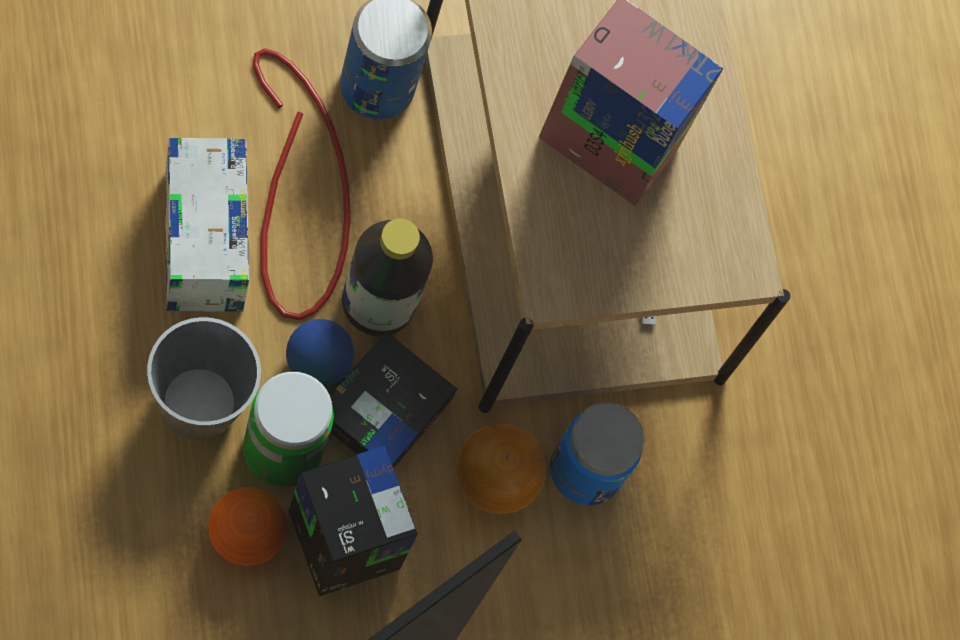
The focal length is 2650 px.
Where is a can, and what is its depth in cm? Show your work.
Position in the image: (385, 57)
Edge pixels: (347, 48), (422, 67)
Span in the image = √((422 - 347)² + (67 - 48)²) = 77 px
Real span ≈ 6.5 cm
Depth = focal length × real span / span in the image = 2650 × 6.5 / 77 = 223.7 cm
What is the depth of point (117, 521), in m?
2.156
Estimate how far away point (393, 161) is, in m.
2.294
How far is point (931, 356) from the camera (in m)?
2.309
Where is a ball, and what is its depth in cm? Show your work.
Position in the image: (321, 351)
Edge pixels: (290, 336), (351, 364)
Span in the image = √((351 - 290)² + (364 - 336)²) = 67 px
Real span ≈ 5.5 cm
Depth = focal length × real span / span in the image = 2650 × 5.5 / 67 = 217.5 cm
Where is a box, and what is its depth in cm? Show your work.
Position in the image: (628, 100)
Edge pixels: (571, 61), (682, 139)
Span in the image = √((682 - 571)² + (139 - 61)²) = 136 px
Real span ≈ 10.5 cm
Depth = focal length × real span / span in the image = 2650 × 10.5 / 136 = 204.6 cm
